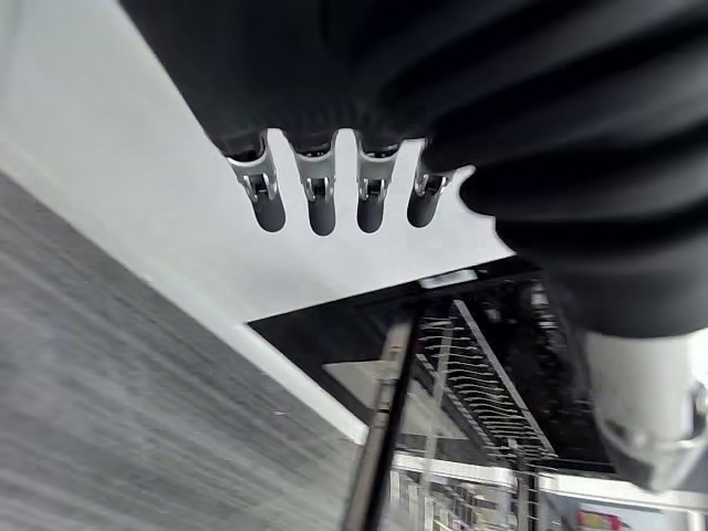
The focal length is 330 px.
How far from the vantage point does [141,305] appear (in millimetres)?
619

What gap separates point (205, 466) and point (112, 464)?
0.160m

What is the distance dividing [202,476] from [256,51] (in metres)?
0.764

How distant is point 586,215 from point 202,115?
0.282 ft

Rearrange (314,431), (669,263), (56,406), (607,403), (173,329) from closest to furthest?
(669,263) < (607,403) < (56,406) < (173,329) < (314,431)

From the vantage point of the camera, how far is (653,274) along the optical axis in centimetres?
6.9

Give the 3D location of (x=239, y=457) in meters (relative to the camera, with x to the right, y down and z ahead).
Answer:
(-0.254, 0.382, 0.698)

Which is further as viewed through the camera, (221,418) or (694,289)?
(221,418)

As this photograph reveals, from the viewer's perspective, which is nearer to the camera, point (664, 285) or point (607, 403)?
point (664, 285)

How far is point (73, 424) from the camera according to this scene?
1.660 feet

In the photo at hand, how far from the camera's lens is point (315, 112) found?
0.254 ft

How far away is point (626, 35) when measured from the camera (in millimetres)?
42

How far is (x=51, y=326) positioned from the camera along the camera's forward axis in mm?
515

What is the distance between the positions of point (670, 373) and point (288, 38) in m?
0.118

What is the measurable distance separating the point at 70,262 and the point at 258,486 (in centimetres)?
56.4

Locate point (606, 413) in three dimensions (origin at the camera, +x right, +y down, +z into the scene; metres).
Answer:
(0.075, 0.043, 0.102)

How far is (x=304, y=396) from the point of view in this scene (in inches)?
33.90

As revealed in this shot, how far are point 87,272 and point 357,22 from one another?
2.264 ft

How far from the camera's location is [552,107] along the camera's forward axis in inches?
2.04

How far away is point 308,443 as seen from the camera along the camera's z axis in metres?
0.840

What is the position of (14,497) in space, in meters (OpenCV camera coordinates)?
(-0.464, 0.300, 0.432)

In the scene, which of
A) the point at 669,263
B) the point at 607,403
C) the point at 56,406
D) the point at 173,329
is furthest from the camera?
the point at 173,329
